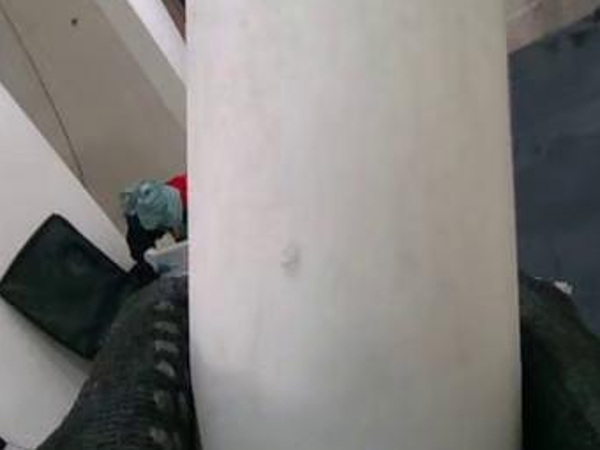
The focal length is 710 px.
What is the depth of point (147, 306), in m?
0.08
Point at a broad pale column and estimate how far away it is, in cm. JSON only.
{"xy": [353, 263], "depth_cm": 6.2}
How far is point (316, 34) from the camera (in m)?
0.06
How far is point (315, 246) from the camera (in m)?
0.06
